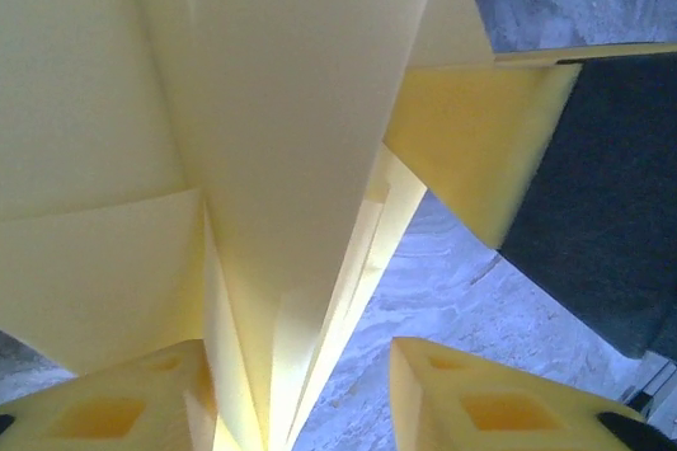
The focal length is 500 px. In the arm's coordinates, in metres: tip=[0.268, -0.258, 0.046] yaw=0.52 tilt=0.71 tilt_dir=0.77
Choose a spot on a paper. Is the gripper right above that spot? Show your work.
Paper: pixel (264, 64)
Spot straight below the gripper: (281, 350)
Offset right in the picture ≈ -0.002 m
Offset up in the picture ≈ 0.055 m
Picture right, in the arm's axes = (cos(yaw), sin(yaw)) = (cos(0.52), sin(0.52)) = (0.868, 0.497)
Picture up, in the arm's axes = (-sin(yaw), cos(yaw)) = (-0.497, 0.868)
Move = offset right × picture right + offset up × picture up = -0.002 × (0.868, 0.497) + 0.055 × (-0.497, 0.868) = (-0.029, 0.047) m
New position = tip + move = (0.268, -0.258) + (-0.029, 0.047) = (0.239, -0.211) m
Distance to move = √((-0.029)² + 0.047²) = 0.055 m
Lined up (within 0.02 m)? 0.055 ≥ 0.02, so no
